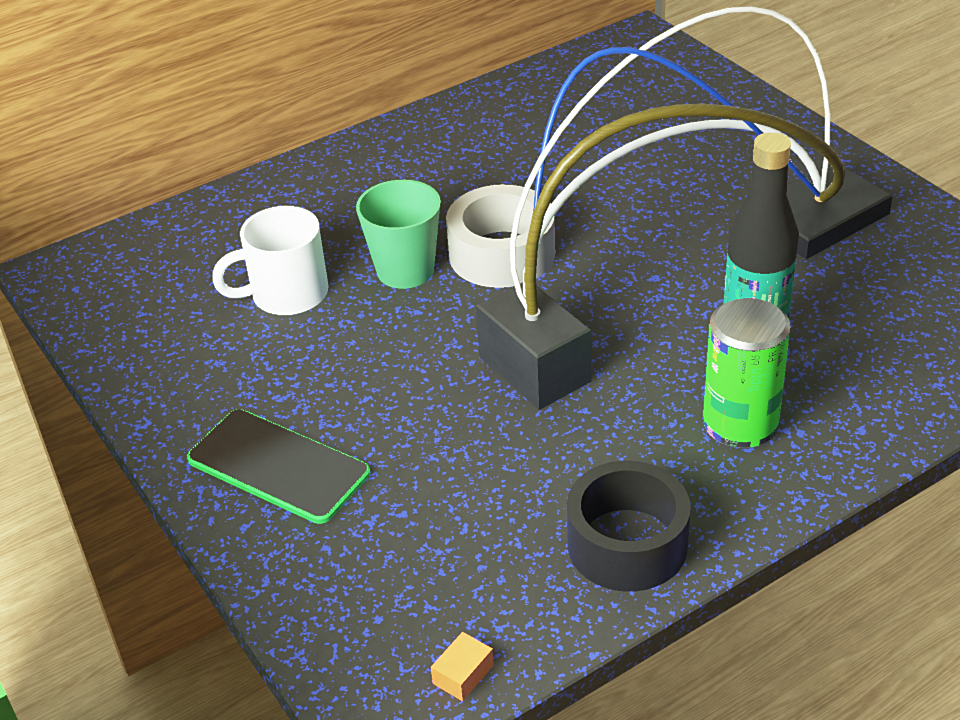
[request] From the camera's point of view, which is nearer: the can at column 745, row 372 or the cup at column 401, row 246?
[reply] can
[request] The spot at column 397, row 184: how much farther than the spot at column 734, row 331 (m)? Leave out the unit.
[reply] 0.26
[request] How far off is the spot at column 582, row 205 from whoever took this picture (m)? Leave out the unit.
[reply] 1.55
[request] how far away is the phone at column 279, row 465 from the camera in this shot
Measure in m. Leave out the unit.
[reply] 1.27
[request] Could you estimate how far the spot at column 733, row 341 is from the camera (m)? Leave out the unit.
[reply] 1.19
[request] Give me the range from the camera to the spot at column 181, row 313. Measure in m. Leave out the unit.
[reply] 1.45
